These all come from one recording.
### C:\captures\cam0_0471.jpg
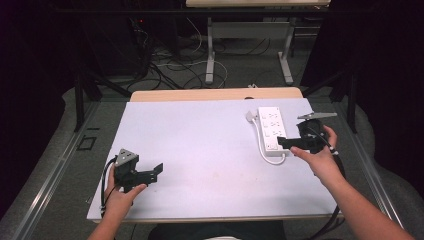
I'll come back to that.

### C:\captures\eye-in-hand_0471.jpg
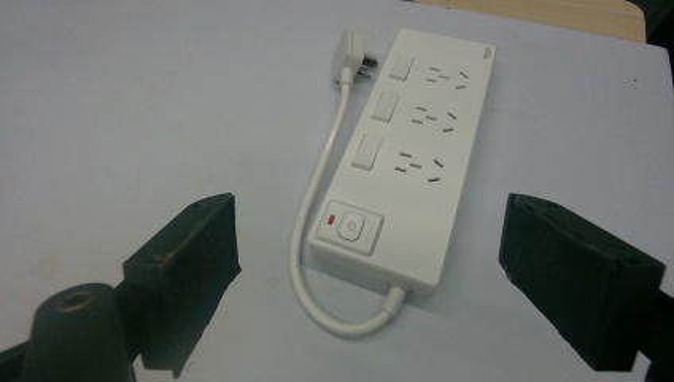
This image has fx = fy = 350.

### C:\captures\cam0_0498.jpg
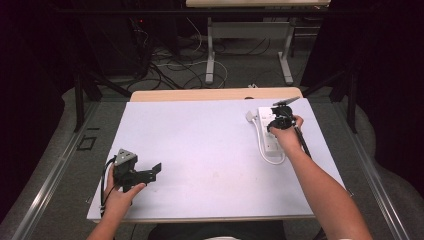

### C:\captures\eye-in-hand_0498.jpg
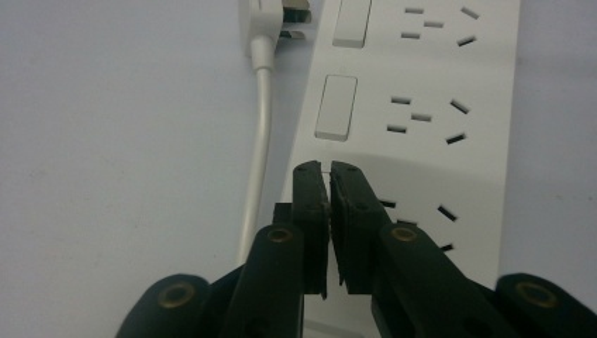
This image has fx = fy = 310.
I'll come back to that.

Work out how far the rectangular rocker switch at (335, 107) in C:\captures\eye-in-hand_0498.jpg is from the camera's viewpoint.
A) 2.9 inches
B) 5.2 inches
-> B)
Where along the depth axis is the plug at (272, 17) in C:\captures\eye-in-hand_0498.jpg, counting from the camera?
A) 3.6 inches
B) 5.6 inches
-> B)
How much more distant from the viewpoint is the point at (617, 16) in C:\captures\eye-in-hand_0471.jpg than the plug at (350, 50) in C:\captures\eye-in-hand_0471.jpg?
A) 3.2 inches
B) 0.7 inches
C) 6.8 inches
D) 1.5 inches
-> A)
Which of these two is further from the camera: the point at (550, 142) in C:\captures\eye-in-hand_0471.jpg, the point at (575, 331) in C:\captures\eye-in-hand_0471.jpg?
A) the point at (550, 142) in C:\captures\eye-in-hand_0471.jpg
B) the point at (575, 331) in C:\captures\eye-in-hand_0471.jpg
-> A)
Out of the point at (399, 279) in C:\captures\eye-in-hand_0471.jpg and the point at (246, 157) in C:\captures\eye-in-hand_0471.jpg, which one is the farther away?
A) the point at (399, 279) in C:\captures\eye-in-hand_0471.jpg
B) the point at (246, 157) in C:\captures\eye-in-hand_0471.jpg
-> B)
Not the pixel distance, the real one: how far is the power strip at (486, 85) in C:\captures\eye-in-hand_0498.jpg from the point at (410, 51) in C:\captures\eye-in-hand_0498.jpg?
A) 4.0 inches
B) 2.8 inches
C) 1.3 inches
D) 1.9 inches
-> C)
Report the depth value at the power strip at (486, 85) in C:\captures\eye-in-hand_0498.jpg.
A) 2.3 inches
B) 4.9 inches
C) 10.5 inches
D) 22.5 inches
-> B)
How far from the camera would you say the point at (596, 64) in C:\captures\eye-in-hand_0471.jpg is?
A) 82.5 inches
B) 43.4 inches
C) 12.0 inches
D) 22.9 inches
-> C)
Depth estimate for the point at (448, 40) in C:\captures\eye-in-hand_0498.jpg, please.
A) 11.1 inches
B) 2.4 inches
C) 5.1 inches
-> C)
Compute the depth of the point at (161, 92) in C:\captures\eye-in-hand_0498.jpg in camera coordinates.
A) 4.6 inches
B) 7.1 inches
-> B)
